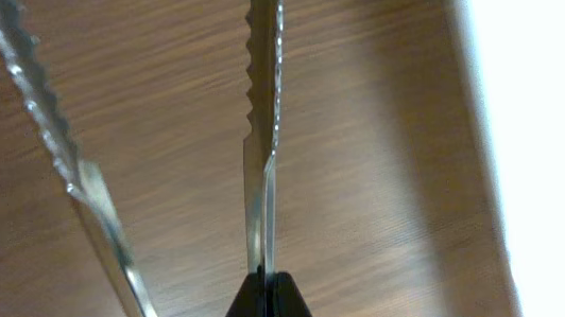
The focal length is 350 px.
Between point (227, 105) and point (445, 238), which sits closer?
point (227, 105)

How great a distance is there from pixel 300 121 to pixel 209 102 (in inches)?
2.13

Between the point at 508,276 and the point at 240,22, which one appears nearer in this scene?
the point at 240,22

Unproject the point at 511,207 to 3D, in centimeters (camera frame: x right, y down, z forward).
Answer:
(15.9, 3.4, 24.1)

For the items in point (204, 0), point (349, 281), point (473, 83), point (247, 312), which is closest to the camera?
point (247, 312)

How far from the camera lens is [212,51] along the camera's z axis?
0.633 ft

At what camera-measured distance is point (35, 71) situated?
7.21 inches

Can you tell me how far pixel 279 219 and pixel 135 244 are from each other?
0.092 m

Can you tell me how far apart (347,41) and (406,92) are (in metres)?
0.048

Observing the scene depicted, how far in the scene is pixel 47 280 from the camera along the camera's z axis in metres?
0.209

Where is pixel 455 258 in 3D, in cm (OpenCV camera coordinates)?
(12.2, 7.1, 24.4)

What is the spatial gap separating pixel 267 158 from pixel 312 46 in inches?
2.78

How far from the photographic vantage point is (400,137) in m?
0.218

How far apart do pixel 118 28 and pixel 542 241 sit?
313 millimetres

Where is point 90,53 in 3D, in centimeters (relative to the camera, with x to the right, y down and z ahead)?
(-10.4, -5.7, 18.5)

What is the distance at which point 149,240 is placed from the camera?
0.212m

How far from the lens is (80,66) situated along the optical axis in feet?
0.608

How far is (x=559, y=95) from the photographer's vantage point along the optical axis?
0.736 feet

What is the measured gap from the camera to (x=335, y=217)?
225 mm

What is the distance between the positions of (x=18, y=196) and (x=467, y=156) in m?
0.279

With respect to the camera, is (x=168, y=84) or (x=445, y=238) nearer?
(x=168, y=84)

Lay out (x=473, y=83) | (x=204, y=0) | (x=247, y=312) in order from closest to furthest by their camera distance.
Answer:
(x=247, y=312), (x=204, y=0), (x=473, y=83)

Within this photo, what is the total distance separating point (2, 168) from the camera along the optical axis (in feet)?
0.628
